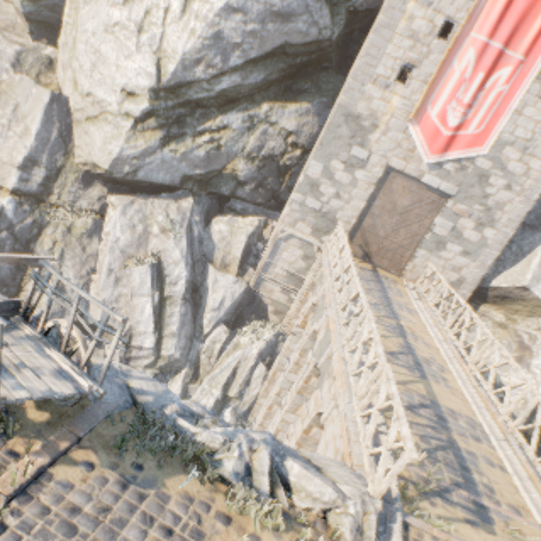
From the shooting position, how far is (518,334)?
84.5 ft

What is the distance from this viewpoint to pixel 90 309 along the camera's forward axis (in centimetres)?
2388

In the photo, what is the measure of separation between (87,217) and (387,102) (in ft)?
45.0

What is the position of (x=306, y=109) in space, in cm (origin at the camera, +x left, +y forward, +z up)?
(-132, 2582, 689)

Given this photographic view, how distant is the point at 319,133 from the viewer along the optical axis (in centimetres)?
2633

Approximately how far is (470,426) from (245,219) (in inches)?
641

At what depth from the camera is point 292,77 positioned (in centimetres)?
2610

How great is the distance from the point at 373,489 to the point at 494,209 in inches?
766

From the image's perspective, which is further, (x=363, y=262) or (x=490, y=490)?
(x=363, y=262)

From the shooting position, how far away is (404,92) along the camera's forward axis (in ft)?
79.1

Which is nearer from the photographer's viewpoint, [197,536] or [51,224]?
[197,536]

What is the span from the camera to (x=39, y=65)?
2647cm

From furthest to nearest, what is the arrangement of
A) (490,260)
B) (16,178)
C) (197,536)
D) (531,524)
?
(490,260), (16,178), (531,524), (197,536)

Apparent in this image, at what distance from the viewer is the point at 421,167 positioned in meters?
24.8

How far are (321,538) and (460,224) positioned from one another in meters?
20.6

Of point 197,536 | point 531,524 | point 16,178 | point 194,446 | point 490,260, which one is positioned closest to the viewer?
point 197,536

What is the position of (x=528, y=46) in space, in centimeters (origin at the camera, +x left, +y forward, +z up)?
(-918, 2341, 798)

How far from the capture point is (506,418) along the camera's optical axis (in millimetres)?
13899

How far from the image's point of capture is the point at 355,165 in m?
24.9

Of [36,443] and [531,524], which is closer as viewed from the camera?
[36,443]

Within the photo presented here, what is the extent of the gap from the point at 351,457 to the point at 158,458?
381 cm

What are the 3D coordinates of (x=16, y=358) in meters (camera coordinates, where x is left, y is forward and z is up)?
(3.08, 6.09, -1.06)

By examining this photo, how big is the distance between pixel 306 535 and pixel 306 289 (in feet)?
64.2
